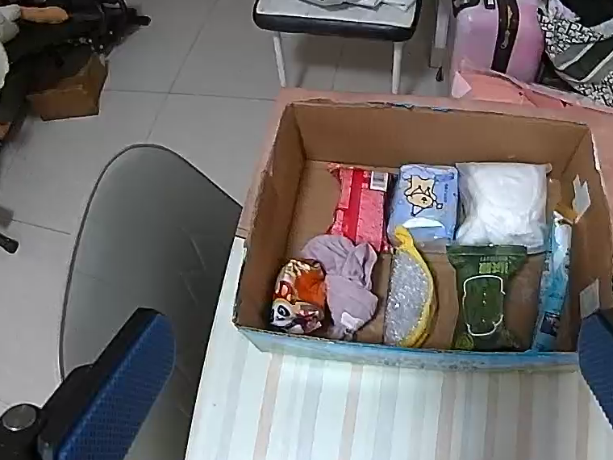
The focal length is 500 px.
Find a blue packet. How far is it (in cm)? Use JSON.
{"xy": [426, 191], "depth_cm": 55.9}
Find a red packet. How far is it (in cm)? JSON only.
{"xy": [363, 191], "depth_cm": 54.7}
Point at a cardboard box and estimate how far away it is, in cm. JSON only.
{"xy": [77, 97], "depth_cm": 157.7}
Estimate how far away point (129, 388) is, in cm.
8.5
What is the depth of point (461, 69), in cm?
119.7
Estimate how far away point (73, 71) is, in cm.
159.9
